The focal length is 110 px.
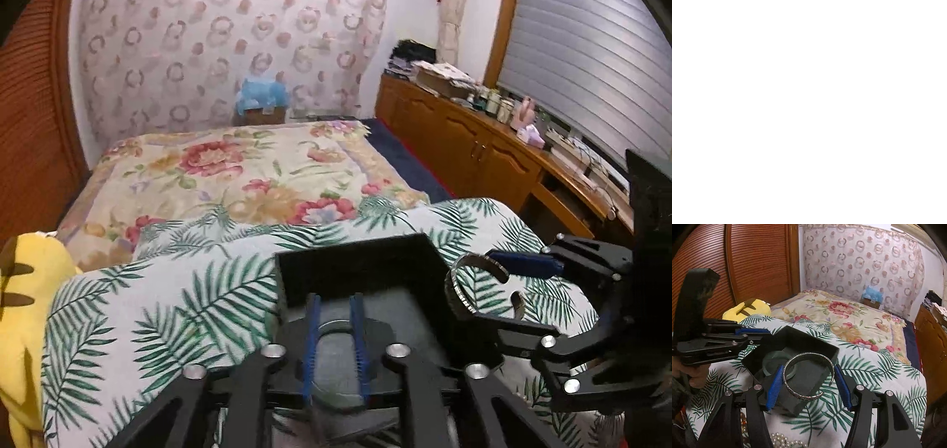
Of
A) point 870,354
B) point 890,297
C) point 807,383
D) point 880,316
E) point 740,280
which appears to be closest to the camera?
point 807,383

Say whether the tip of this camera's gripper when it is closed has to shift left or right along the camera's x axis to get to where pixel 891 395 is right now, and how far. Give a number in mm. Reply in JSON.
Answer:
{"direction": "right", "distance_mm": 65}

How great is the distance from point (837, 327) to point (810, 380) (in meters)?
0.63

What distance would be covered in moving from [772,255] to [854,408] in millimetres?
1219

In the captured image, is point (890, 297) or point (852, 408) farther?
point (890, 297)

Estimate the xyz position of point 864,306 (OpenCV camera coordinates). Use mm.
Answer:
(648, -399, 1065)

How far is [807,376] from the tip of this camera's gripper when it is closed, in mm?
80

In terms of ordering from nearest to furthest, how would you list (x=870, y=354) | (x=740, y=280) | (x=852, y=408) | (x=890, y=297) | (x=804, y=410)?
(x=852, y=408) < (x=804, y=410) < (x=870, y=354) < (x=740, y=280) < (x=890, y=297)

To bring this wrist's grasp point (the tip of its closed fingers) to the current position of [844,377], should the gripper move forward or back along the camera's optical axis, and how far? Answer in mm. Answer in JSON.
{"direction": "back", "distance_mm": 38}

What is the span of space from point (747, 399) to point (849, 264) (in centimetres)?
203.6

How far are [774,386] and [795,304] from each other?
39.86 inches

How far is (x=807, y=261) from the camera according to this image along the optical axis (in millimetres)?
1705

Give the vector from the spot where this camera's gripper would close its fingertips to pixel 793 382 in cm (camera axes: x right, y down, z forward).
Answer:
(-3.0, 4.4, 6.0)

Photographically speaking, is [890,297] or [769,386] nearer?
[769,386]

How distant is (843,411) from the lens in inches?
5.71

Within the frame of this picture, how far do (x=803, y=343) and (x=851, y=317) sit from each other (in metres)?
0.80

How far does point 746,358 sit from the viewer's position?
0.548 ft

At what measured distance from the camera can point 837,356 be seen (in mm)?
174

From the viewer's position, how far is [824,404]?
0.16 m

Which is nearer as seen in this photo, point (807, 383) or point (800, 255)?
point (807, 383)

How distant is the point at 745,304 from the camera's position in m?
0.58

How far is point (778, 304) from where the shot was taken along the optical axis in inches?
37.60

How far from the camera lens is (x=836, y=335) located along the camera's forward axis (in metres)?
0.70

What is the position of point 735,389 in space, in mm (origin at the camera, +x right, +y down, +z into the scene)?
(-161, 106, 171)

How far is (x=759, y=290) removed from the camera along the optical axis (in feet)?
2.83

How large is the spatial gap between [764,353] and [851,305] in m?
1.10

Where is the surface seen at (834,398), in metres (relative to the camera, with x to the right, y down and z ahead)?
(0.046, 0.103, 0.165)
